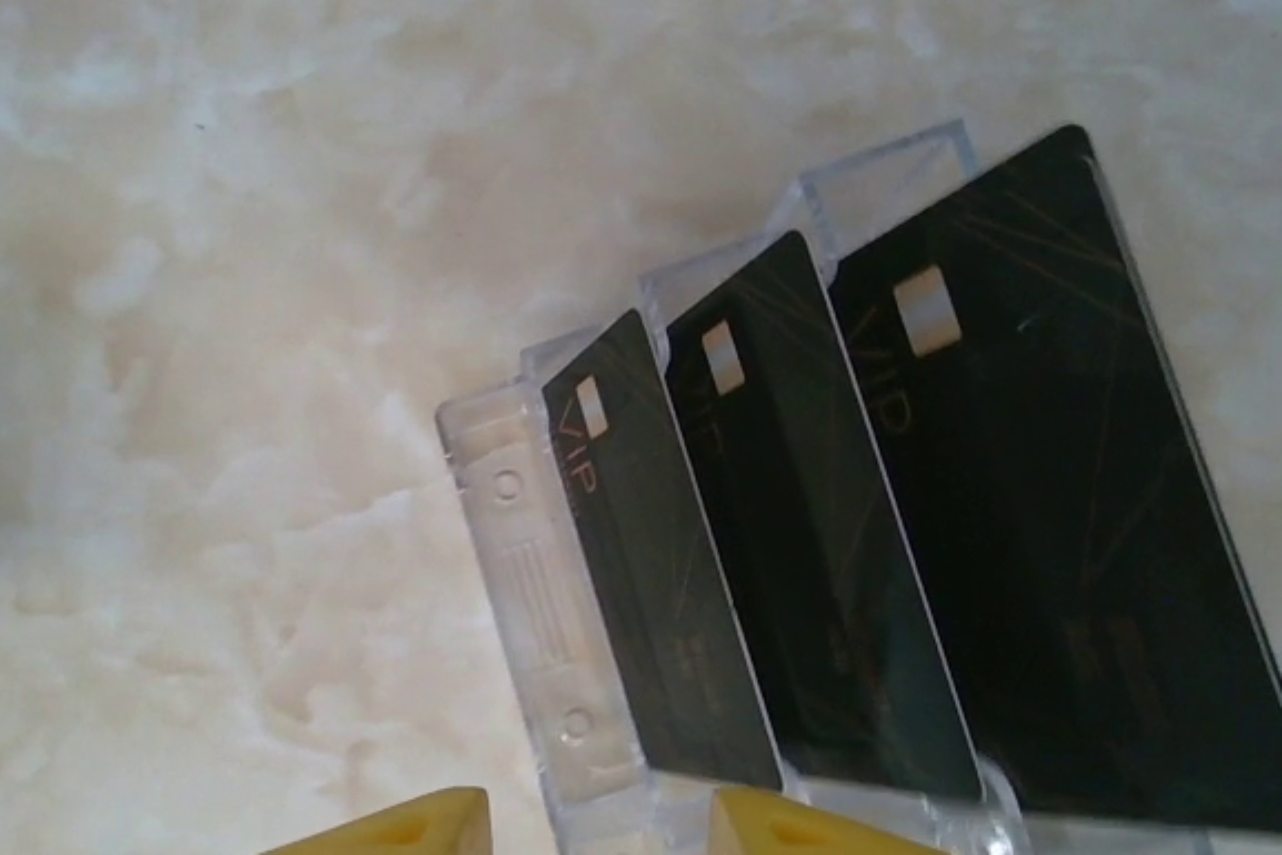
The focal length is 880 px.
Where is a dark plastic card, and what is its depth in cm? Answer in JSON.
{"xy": [1087, 591], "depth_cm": 11.3}
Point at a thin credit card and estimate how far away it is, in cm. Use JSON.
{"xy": [647, 547], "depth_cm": 16.0}
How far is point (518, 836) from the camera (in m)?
0.216
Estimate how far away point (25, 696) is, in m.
0.230
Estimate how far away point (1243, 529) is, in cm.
20.5
